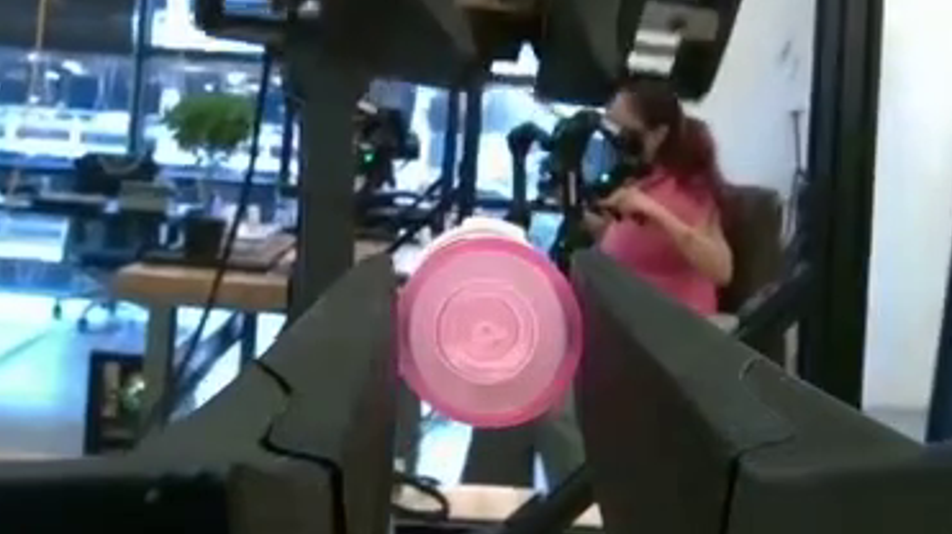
Prompt: What depth does the camera see the pink bottle at 488,309 at? Reply in plain English.
Response: The scene depth at the pink bottle at 488,309 is 3.8 in.

Prompt: Grasp planning: width of the pink bottle at 488,309? Reply in plain English.
Response: For the pink bottle at 488,309, the width is 0.9 in.

